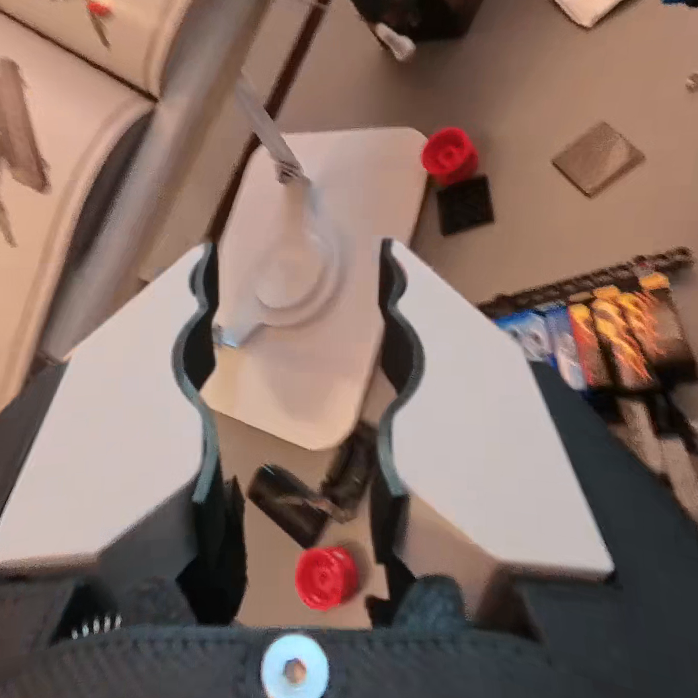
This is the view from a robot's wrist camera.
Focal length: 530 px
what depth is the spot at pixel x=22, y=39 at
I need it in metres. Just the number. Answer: 0.189
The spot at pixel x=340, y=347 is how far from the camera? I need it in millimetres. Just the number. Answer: 350
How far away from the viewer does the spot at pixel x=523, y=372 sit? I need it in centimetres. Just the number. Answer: 9.4
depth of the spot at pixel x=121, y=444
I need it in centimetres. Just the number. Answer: 7.5
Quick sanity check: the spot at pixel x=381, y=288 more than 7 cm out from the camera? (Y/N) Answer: Y
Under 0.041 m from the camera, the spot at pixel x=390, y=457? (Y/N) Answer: N
